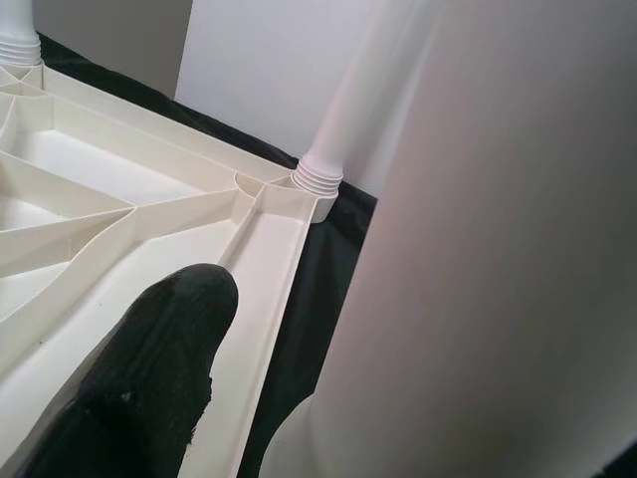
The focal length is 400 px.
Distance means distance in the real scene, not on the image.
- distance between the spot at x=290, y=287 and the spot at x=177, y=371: 22 cm
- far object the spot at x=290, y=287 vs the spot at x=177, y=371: the spot at x=290, y=287
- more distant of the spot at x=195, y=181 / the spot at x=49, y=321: the spot at x=195, y=181
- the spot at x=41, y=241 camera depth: 21 cm
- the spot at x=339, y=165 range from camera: 43 cm
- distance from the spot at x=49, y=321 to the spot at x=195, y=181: 20 cm
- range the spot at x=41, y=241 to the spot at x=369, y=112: 31 cm
